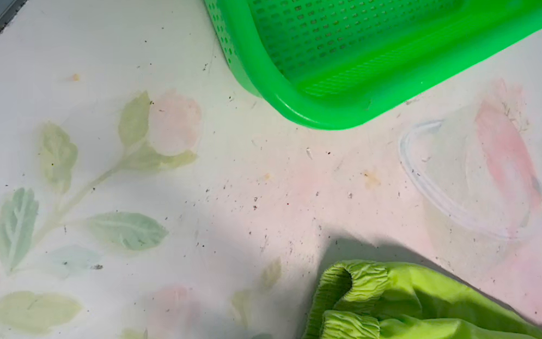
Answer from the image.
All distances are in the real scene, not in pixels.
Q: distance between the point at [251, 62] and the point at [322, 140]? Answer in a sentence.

My estimate is 15.3 cm.

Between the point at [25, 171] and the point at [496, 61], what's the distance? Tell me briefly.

About 50.7 cm, straight-line.

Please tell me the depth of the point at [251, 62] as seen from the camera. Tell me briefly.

About 20.1 cm from the camera.

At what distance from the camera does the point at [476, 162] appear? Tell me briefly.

About 44.4 cm.

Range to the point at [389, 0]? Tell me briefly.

Maybe 37.9 cm.

